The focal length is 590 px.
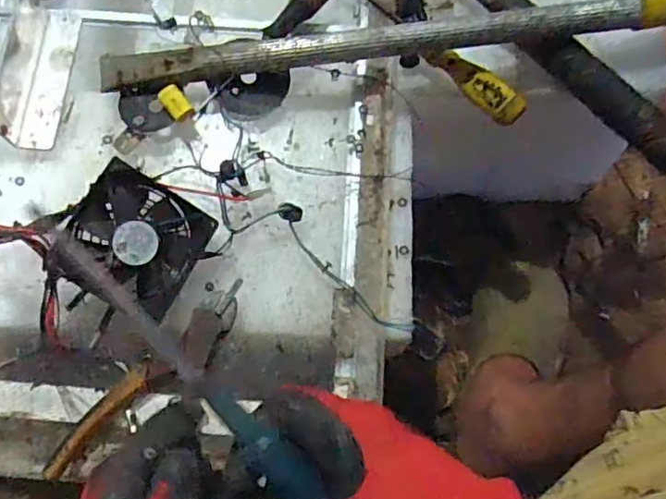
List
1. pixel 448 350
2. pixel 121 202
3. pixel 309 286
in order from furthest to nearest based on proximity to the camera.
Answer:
1. pixel 448 350
2. pixel 309 286
3. pixel 121 202

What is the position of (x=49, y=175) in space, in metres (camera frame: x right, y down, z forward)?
(-0.242, -0.064, 0.479)

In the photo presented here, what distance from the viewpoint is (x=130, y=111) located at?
482 mm

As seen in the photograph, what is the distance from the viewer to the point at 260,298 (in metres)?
0.461

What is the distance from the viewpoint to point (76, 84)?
49.7cm

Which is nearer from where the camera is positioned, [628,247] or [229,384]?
[229,384]

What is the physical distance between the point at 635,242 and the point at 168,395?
617 millimetres

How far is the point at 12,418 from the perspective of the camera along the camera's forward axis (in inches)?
16.79

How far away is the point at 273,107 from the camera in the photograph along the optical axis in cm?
49.8

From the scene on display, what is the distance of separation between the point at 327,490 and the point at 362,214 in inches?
10.12

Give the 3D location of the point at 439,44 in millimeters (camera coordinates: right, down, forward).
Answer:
(85, -166, 472)

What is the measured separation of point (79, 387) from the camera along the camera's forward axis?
0.433 meters

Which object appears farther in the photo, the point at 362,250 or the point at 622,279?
the point at 622,279

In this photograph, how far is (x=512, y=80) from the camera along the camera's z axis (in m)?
0.518

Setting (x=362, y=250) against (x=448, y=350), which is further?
(x=448, y=350)

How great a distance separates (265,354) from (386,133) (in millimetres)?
210

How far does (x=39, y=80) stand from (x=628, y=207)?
696 millimetres

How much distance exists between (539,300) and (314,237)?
0.344 meters

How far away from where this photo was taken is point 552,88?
19.90 inches

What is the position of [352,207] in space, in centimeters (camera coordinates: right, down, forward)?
(1.5, -3.5, 48.2)

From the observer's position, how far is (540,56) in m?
0.506

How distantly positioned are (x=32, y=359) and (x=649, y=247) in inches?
28.31

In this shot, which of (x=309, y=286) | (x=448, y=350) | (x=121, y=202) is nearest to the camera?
(x=121, y=202)
